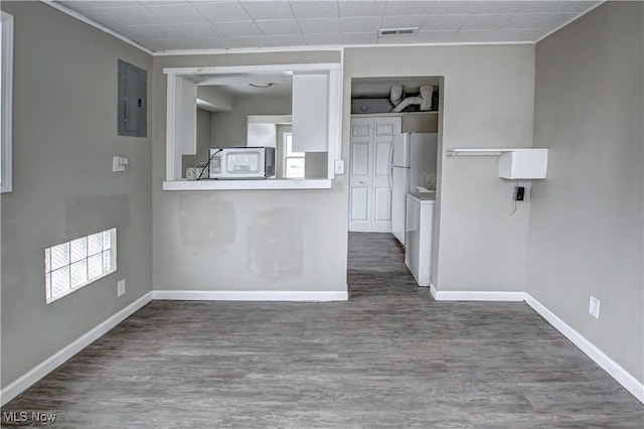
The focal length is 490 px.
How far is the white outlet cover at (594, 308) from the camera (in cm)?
308.4
